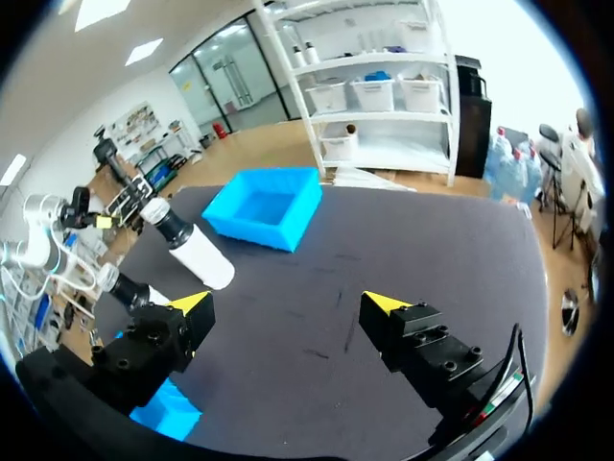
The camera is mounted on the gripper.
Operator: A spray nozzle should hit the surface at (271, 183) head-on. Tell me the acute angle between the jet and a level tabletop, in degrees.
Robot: ~7°
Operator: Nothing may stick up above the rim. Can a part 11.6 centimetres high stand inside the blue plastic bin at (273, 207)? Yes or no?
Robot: No
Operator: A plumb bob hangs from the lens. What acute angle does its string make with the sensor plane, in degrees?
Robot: ~46°
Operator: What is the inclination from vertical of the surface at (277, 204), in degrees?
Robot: ~88°
